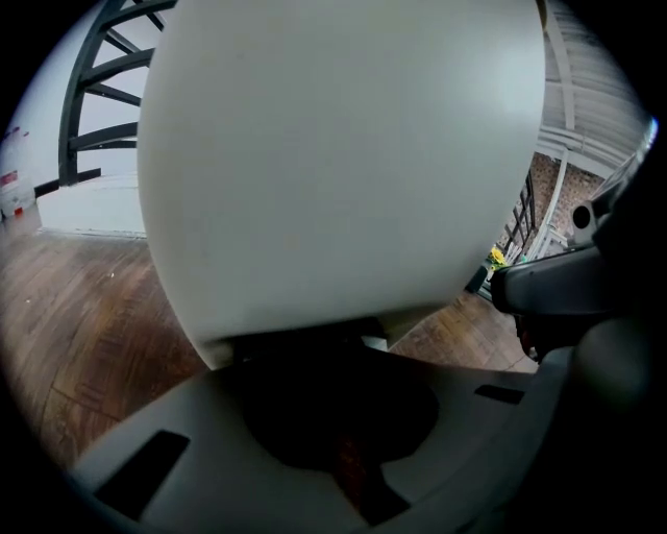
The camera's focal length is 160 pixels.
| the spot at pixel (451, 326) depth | 10.1 inches |
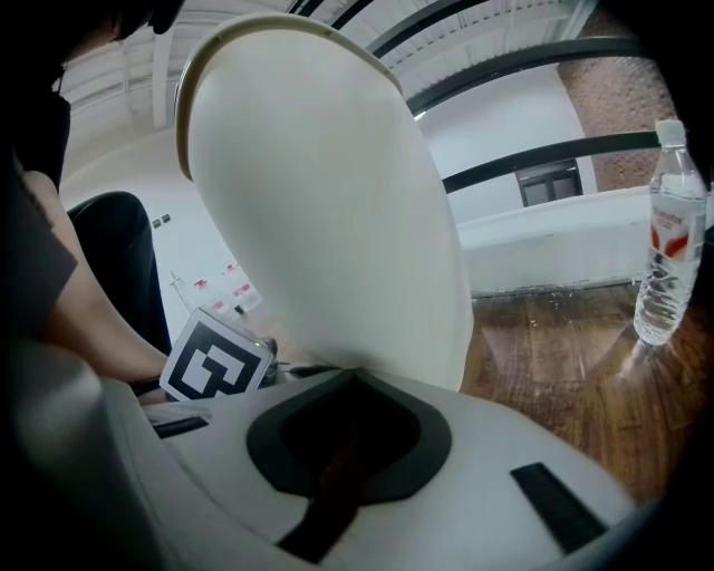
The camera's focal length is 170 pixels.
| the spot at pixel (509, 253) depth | 10.1 inches |
